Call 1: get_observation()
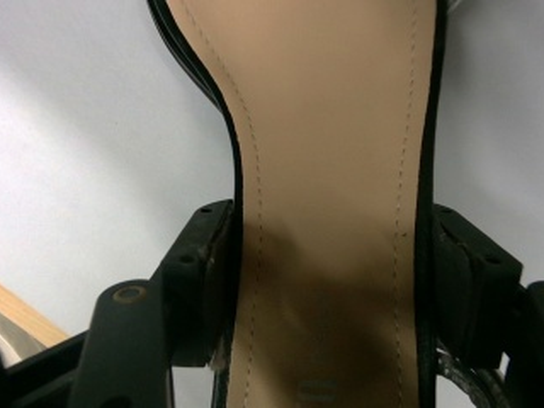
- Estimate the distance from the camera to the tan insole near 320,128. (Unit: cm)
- Looks like 7.5 centimeters.
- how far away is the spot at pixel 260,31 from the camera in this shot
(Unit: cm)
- I'd estimate 7.5 centimeters.
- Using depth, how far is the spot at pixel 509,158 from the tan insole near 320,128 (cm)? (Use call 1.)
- My estimate is 9.1 centimeters.
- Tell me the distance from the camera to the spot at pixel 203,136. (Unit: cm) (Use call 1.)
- It's about 13.4 centimeters away.
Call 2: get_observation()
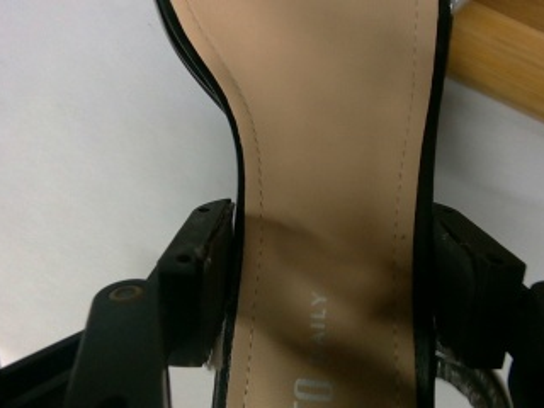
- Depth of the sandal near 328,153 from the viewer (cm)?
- Estimated at 7.8 centimeters.
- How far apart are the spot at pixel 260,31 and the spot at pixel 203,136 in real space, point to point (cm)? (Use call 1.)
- They're about 6.4 centimeters apart.
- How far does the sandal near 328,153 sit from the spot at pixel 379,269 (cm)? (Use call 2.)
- approx 2.7 centimeters
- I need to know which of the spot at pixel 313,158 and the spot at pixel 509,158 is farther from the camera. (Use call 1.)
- That's the spot at pixel 509,158.
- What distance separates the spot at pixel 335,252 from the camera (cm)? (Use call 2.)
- Roughly 7.8 centimeters.
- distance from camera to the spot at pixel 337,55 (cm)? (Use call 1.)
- I'd estimate 7.4 centimeters.
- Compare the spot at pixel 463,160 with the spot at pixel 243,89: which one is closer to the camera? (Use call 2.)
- The spot at pixel 243,89 is closer.
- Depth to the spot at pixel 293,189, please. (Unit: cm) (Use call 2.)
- Its depth is about 8.0 centimeters.
